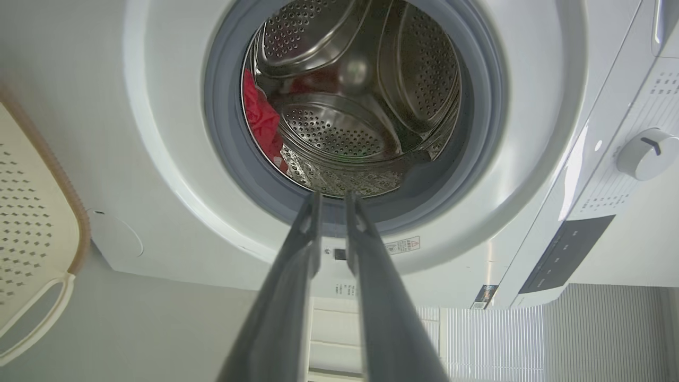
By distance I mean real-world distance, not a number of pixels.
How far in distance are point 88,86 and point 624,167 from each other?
0.628 metres

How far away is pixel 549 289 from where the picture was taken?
41.7cm

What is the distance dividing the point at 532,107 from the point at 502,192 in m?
0.108

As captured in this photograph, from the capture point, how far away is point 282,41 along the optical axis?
0.628m

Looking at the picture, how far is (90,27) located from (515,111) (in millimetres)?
463

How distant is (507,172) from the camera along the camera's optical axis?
12.51 inches

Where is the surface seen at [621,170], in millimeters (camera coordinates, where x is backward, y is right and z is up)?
(-288, 329, 16)

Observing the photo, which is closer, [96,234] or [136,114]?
[136,114]

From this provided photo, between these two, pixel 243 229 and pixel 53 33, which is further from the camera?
pixel 243 229

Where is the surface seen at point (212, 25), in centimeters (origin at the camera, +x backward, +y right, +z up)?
(-26.9, -13.1, 16.6)

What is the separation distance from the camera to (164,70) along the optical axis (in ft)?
0.980

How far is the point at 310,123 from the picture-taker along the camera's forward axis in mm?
739

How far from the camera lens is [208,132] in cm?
33.7

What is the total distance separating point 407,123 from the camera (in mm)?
694

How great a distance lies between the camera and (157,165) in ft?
1.143

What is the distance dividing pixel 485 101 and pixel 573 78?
82 mm

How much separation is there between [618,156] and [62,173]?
0.658 metres

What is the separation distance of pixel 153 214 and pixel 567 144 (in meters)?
0.559

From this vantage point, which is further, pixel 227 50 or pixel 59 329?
pixel 59 329

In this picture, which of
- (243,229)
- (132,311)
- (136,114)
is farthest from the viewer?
(132,311)

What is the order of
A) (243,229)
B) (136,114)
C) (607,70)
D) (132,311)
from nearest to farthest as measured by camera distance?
(607,70)
(136,114)
(243,229)
(132,311)

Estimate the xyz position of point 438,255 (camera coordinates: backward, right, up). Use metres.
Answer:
(-0.393, 0.151, -0.108)

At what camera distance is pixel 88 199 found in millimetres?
404
